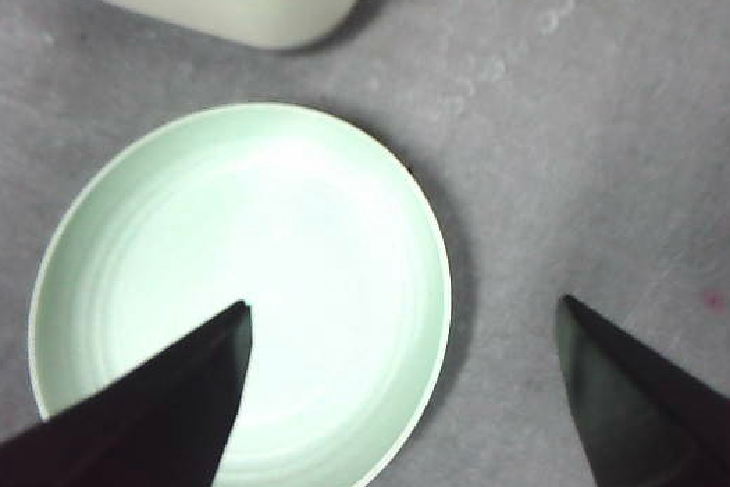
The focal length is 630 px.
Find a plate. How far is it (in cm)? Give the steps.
Location: (270, 205)
Edges: (72, 206), (430, 391)
Span in pixels = √((430 - 72)² + (391 - 206)²) = 403 px
True span ≈ 19.6 cm
Depth = focal length · true span / span in pixels = 630 · 19.6 / 403 = 30.6 cm
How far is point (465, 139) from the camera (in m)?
0.340
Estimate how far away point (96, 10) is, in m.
0.386
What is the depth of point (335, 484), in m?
0.273
